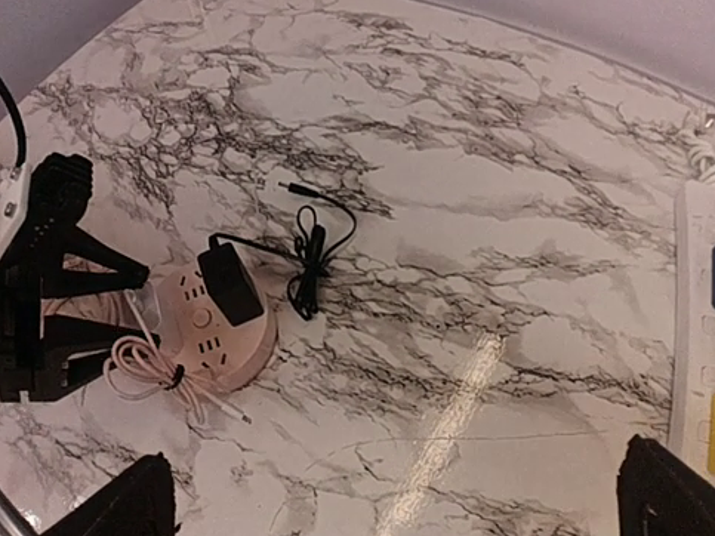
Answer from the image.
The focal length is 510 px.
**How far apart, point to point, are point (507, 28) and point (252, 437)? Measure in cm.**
53cm

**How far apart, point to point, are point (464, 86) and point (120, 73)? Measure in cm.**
43cm

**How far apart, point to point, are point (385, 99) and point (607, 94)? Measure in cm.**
24cm

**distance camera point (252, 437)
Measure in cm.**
34cm

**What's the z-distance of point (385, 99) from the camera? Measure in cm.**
50cm

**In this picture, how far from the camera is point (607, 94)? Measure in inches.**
19in

